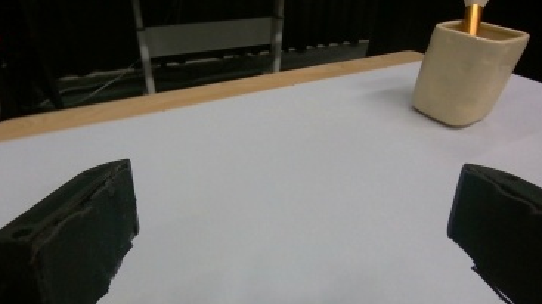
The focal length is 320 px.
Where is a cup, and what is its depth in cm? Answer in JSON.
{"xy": [468, 74], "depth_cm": 36.6}
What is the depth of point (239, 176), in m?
0.315
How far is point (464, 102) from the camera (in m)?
0.383
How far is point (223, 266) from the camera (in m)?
0.231
